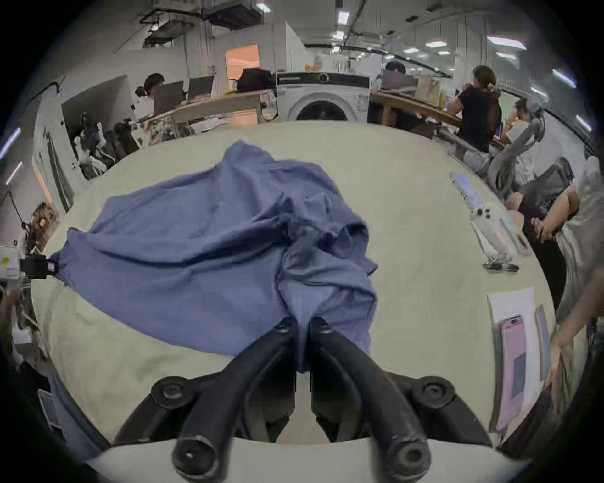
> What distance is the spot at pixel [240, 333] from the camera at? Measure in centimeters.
About 13.9 centimeters
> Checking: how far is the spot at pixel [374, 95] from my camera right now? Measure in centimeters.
About 80.2 centimeters
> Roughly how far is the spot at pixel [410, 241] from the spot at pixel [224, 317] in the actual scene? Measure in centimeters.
About 24.3 centimeters
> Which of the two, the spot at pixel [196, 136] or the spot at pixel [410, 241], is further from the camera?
The spot at pixel [196, 136]
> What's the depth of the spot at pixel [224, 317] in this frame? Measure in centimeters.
About 14.7 centimeters
